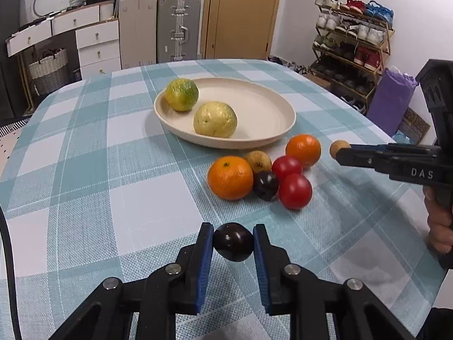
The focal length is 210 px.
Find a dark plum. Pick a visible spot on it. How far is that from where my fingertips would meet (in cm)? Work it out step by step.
Where the fingertips would meet: pixel (232, 229), depth ≈ 13.1 cm
Dark plum: pixel (233, 241), depth ≈ 11.1 cm
Forward = object depth − fingertip depth = 11.1 − 13.1 = -2.0 cm
Right of the fingertips ≈ 0.0 cm
Down from the fingertips ≈ 0.2 cm
Total distance = √(forward² + right² + down²) = √((-2.0)² + 0.0² + 0.2²) = 2.0 cm
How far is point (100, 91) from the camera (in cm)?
38.8
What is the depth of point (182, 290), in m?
0.067
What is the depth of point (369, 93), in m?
1.459
